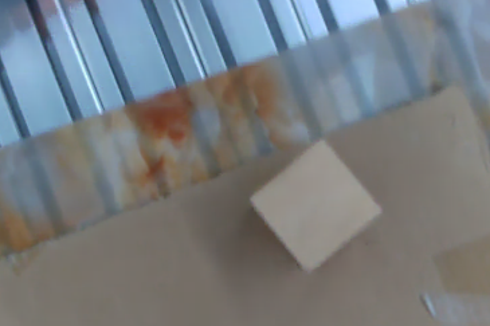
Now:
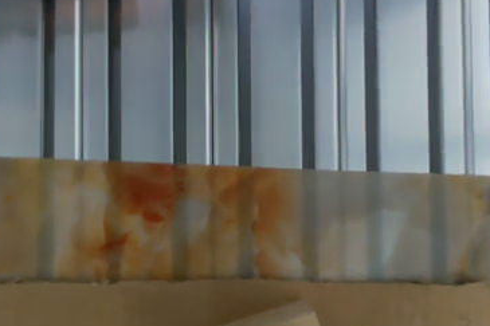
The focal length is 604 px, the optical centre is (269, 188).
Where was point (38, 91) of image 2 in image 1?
[49, 71]
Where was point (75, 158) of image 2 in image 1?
[99, 111]
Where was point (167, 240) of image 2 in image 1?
[195, 149]
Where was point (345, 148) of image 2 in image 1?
[306, 21]
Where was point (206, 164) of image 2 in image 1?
[201, 77]
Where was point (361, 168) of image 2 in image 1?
[324, 32]
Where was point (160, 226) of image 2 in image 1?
[185, 139]
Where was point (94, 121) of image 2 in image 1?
[102, 77]
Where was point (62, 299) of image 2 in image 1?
[133, 221]
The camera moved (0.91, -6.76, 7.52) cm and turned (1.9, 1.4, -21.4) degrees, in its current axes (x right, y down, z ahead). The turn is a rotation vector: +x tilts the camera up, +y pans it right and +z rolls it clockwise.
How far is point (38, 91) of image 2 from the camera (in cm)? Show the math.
Match in image 1: (49, 71)
Lens distortion: small
Without the rotation = (49, 71) rotated by (-1.9, -1.4, 21.4) degrees = (89, 16)
Disparity in y = 16 − 91 = -75 px
Pixels from centre = 16 − 188 = -172 px
Depth = (focal length × move down − pixels from centre × move ahead) / disparity = (604 × (-6.76) − (-172) × 7.52) / (-75) = (-4083.04 − (-1293.44)) / (-75) = -2789.6 / (-75) = 37.2 cm
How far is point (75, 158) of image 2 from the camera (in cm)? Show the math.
Match in image 1: (99, 111)
Lens distortion: small
Without the rotation = (99, 111) rotated by (-1.9, -1.4, 21.4) degrees = (121, 71)
Disparity in y = 71 − 158 = -87 px
Pixels from centre = 71 − 188 = -117 px
Depth = (focal length × move down − pixels from centre × move ahead) / disparity = (604 × (-6.76) − (-117) × 7.52) / (-87) = (-4083.04 − (-879.84)) / (-87) = -3203.2 / (-87) = 36.8 cm
